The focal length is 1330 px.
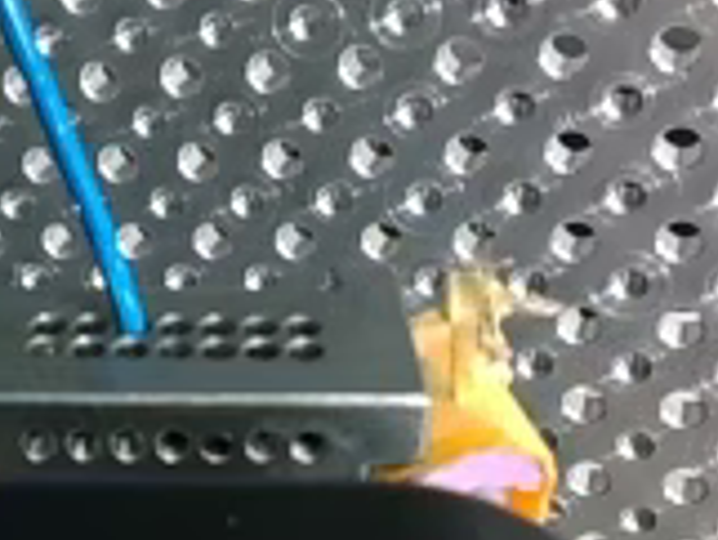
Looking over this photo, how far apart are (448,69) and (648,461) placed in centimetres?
10.1

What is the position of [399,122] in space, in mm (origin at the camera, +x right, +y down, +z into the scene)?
(8, -31, 284)

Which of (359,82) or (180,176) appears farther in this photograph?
(180,176)

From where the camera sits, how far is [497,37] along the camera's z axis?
0.882 feet

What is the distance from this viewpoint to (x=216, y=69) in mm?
288

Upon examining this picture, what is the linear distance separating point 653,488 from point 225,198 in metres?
0.116

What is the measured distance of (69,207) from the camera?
1.030 feet

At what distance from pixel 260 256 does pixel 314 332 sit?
19.0 cm

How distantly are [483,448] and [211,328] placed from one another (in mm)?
26

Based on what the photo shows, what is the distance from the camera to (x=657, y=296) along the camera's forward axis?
0.289m

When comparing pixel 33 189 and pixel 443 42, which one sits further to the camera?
pixel 33 189

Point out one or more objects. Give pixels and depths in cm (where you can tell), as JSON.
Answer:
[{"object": "perforated table", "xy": [675, 51], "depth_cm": 26.3}, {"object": "blue cable", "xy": [11, 2]}, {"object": "metal connector", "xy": [167, 363], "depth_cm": 11.4}]

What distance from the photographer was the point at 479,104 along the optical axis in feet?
0.909

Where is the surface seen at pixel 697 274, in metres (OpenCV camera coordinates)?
(0.068, 0.001, 0.284)

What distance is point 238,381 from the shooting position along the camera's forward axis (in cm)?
11.2

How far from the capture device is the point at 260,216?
30.3cm

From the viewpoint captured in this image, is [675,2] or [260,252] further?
[260,252]

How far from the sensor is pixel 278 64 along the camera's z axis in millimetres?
284
